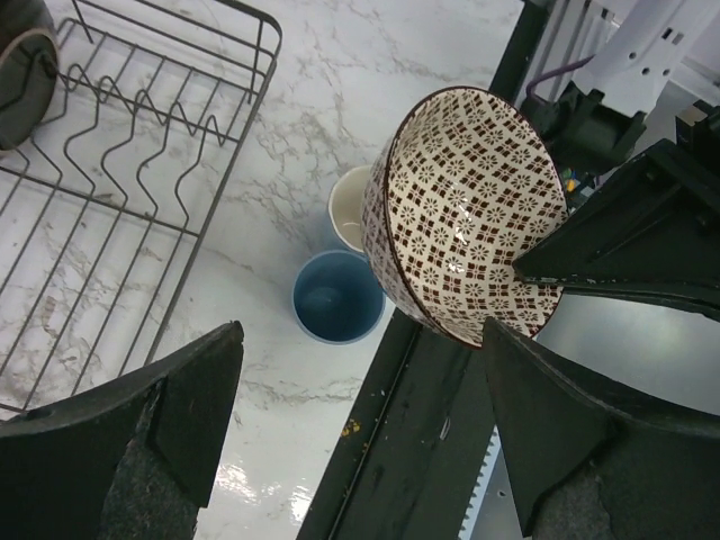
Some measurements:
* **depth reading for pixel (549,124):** 43.3 centimetres
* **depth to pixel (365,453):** 44.2 centimetres
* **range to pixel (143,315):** 42.0 centimetres
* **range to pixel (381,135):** 51.8 centimetres
